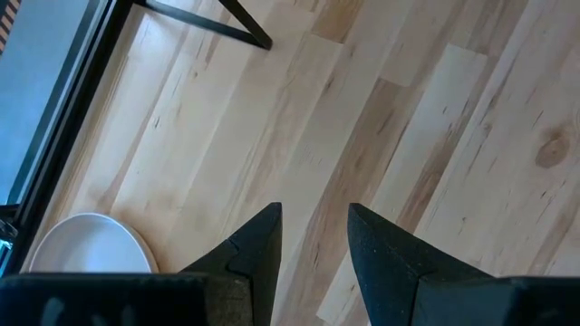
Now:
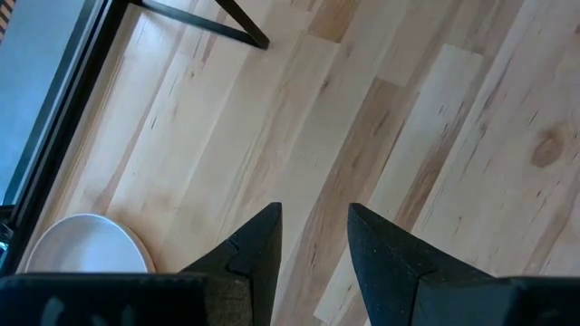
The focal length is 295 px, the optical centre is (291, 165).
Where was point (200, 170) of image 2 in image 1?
[203, 170]
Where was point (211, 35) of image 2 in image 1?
[214, 36]
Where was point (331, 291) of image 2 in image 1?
[334, 291]
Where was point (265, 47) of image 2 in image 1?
[269, 47]
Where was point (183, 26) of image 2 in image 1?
[187, 27]
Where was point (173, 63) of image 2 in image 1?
[177, 63]
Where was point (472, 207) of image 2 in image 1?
[476, 208]
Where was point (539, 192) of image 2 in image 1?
[544, 192]
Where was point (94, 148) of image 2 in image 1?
[98, 147]
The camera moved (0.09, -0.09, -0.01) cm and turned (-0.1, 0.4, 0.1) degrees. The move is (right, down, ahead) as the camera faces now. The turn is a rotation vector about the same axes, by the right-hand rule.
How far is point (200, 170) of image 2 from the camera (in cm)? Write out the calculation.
Same point in image 1: (203, 170)
Lens distortion: small
Without the rotation = (203, 170) rotated by (0.1, -0.4, -0.1) degrees = (201, 170)
Parallax in x = 201 - 200 = 1 px, too small to triangulate
Depth ≈ 32.2 cm
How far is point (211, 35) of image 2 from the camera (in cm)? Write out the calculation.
Same point in image 1: (214, 36)
Lens distortion: small
Without the rotation = (214, 36) rotated by (0.1, -0.4, -0.1) degrees = (212, 35)
Parallax in x = 212 - 211 = 1 px, too small to triangulate
Depth ≈ 33.1 cm
